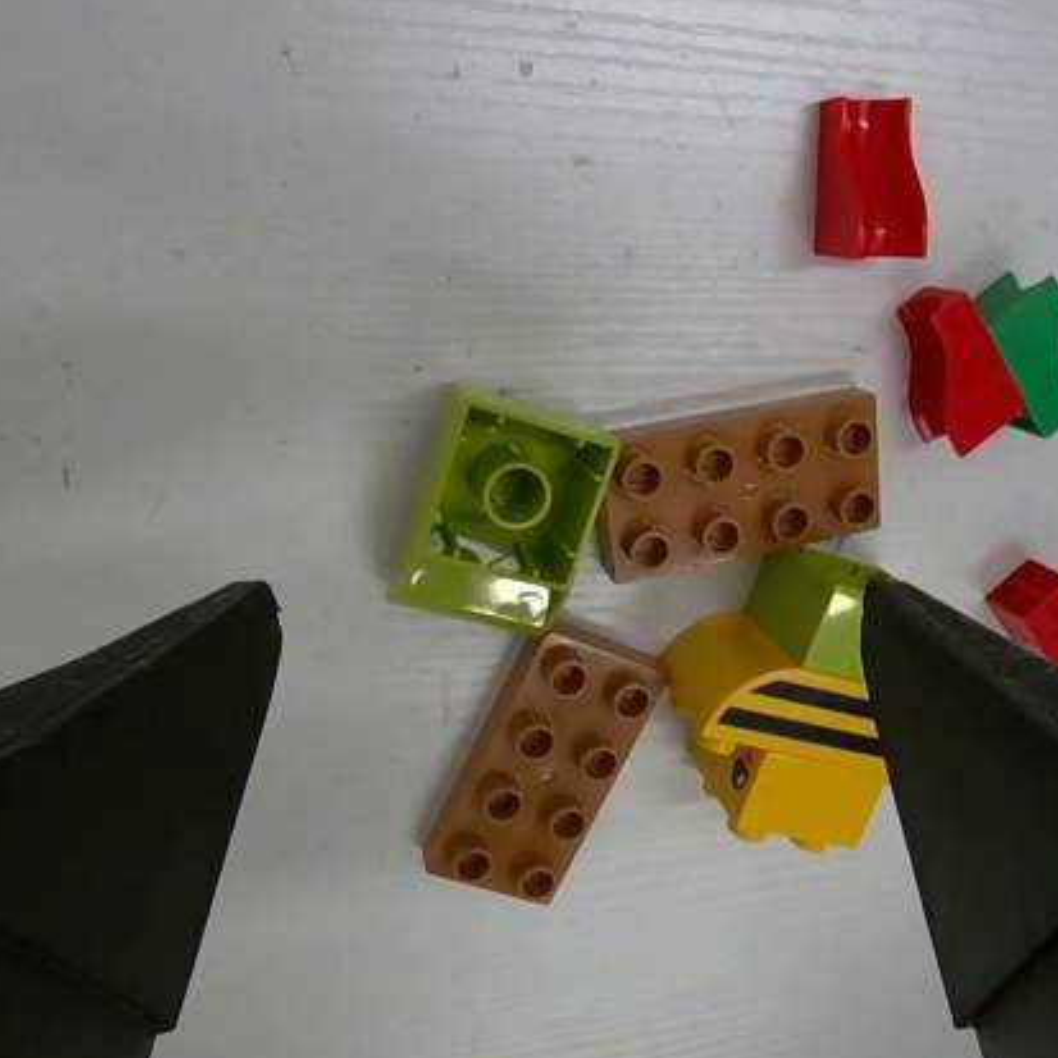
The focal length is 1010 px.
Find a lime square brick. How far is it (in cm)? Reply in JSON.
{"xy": [518, 480], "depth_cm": 19.6}
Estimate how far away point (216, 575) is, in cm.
20.2
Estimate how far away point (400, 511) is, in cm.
20.8
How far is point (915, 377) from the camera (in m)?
0.227
